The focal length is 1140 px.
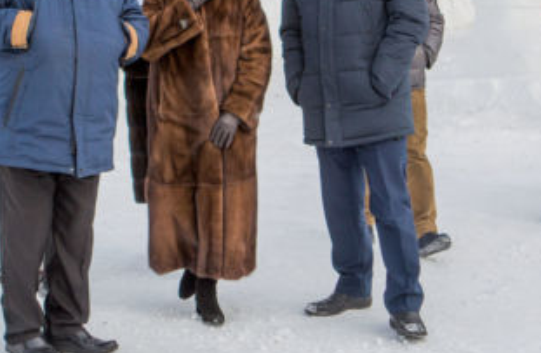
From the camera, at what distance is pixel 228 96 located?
420 cm

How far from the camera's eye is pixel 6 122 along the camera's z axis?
375 centimetres

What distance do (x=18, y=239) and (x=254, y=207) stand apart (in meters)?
0.94

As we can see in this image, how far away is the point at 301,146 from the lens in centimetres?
829

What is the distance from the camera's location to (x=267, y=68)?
426 centimetres

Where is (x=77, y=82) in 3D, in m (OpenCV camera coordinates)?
(-0.65, -0.31, 3.78)

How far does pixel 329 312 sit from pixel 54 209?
1.12 m

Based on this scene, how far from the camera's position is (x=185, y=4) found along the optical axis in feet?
13.4

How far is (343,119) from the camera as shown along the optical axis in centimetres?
409

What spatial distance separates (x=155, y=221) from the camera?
169 inches

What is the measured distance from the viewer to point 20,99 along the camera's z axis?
3.74 m

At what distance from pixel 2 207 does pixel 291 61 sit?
119cm

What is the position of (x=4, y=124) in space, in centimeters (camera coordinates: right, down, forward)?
(-88, -17, 375)

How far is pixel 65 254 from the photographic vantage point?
3.98 m

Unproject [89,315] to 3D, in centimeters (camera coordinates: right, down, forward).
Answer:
(-66, 50, 418)

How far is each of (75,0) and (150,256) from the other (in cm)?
105

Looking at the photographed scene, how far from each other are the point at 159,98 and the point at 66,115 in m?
0.59
